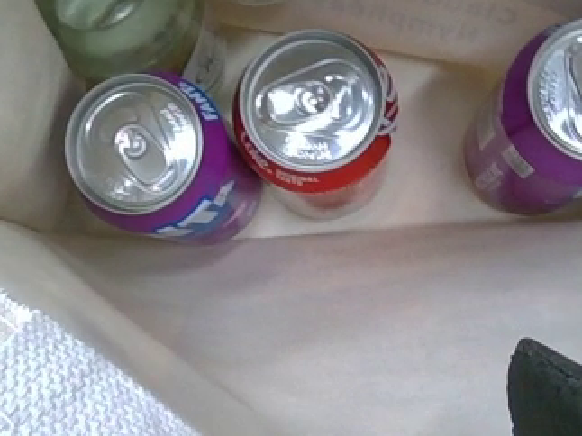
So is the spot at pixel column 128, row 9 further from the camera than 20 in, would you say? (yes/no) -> No
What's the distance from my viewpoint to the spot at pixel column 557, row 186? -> Around 27.5 cm
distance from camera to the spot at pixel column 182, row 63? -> Around 31.0 cm
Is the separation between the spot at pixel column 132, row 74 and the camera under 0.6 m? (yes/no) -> Yes
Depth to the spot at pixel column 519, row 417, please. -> Around 13.9 cm
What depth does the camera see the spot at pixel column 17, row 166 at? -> Around 25.9 cm
